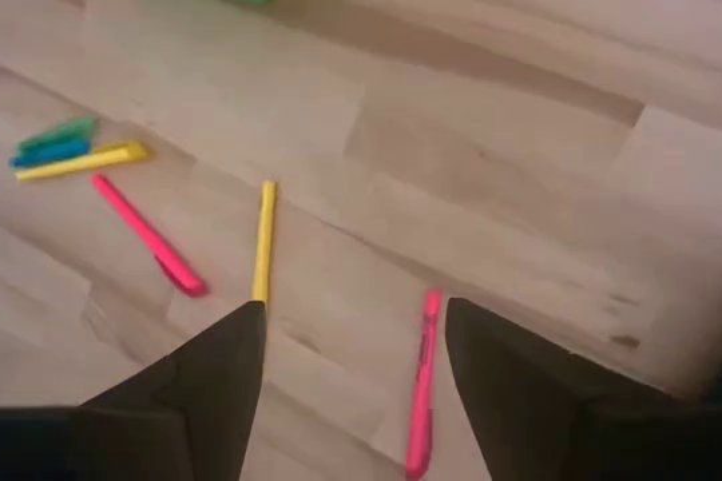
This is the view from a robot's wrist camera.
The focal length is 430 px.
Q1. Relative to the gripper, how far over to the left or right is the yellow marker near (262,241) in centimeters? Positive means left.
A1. +5.1

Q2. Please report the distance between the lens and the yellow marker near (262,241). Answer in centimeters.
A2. 31.4

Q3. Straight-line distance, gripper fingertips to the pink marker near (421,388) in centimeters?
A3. 21.1

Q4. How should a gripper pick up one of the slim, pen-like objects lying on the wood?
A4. Gently, across its middle

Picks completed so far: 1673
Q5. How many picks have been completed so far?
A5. 1673 picks

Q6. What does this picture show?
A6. A dark two-fingered gripper is above a light wooden surface scattered with brightly coloured, pen-like objects.

